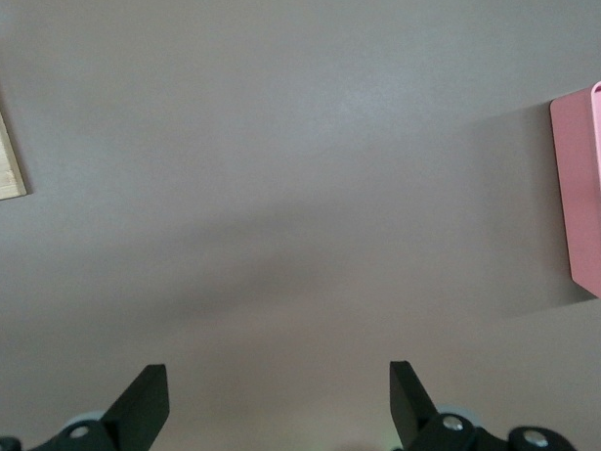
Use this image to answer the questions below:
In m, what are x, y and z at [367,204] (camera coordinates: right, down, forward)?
(0.108, -0.033, 0.604)

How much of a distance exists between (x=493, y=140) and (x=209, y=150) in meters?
0.44

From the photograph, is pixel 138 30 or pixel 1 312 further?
pixel 1 312

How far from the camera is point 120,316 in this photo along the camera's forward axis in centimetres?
65.0

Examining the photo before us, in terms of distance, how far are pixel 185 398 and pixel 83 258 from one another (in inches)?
11.92

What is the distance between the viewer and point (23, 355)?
66.8 cm

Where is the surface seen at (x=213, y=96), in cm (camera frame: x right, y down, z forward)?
(-13.3, -19.7, 58.0)

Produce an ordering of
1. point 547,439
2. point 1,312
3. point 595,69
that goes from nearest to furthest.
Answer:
point 547,439 < point 595,69 < point 1,312

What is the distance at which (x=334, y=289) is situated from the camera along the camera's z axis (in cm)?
63.1

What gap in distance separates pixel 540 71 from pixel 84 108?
2.291 feet

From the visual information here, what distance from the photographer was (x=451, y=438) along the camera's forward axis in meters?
0.10

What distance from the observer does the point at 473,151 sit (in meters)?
0.58

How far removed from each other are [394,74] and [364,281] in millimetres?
327

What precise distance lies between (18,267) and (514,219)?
82.7cm

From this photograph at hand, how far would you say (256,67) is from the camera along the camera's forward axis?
0.57 m

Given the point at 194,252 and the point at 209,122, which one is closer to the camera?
the point at 209,122

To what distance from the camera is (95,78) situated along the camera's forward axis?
1.905 feet

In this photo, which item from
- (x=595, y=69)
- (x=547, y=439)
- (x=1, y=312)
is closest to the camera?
(x=547, y=439)

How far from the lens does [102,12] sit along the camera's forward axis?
1.847 feet

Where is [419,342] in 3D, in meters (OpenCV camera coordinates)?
(0.206, 0.203, 0.645)

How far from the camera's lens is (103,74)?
0.58m

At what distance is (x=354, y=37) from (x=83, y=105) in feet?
1.40

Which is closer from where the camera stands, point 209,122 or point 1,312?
point 209,122
